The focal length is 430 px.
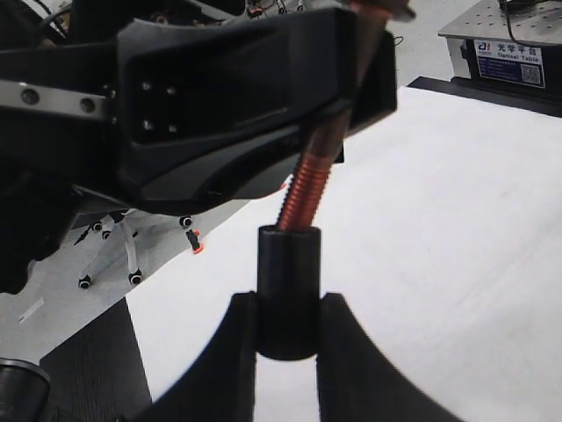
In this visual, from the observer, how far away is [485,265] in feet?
1.470

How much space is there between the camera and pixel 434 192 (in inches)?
22.10

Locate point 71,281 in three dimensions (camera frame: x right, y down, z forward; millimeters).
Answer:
(-1236, 520, 2526)

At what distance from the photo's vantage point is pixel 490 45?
0.691m

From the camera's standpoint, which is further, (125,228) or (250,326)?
(125,228)

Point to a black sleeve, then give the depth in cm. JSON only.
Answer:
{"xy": [287, 291], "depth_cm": 10.8}

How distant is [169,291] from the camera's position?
668 mm

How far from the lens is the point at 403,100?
768mm

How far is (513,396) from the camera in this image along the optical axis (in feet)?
1.141

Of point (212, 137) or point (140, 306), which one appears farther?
point (140, 306)

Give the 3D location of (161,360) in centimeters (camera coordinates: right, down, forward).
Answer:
(-16.1, 21.7, 56.4)

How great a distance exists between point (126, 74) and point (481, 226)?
461 millimetres

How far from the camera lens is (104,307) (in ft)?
7.111

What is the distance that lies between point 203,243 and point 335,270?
0.272 metres

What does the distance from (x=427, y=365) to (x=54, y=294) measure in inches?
101.76

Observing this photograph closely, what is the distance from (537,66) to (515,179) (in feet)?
0.751

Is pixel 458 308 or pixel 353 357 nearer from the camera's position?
pixel 353 357

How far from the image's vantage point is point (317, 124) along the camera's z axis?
0.107m
